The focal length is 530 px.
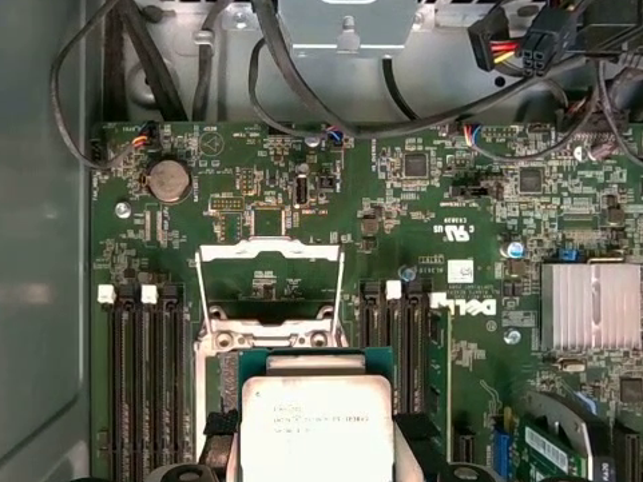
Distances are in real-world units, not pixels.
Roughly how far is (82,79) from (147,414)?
16.8cm

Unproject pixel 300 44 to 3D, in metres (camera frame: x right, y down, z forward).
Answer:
(-0.007, -0.068, 0.181)

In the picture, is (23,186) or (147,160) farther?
(147,160)

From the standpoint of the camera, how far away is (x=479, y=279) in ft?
0.892

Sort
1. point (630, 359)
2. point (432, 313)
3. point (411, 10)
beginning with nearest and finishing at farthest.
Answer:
point (411, 10) < point (432, 313) < point (630, 359)

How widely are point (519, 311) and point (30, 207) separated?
0.759 feet

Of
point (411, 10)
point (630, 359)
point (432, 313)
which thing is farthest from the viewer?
point (630, 359)

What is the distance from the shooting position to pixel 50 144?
0.215 m

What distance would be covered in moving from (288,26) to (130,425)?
0.200 m

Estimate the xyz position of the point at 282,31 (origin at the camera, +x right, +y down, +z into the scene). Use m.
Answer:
(-0.014, -0.075, 0.186)

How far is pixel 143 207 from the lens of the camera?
258 millimetres

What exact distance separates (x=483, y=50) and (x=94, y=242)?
0.203 metres

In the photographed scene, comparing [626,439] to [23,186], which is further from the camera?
[626,439]

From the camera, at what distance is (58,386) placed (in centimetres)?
22.6

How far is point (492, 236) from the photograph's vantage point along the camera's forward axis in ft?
0.892

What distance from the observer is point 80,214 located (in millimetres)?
249

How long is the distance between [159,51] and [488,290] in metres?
0.211

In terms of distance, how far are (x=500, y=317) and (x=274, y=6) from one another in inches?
7.24

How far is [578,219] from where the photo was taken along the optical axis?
0.902ft

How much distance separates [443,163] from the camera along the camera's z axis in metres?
0.269

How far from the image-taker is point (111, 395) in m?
0.255

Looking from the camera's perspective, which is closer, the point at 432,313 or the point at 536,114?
the point at 432,313

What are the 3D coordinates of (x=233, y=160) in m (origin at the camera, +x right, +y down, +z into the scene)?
(-0.044, -0.040, 0.261)
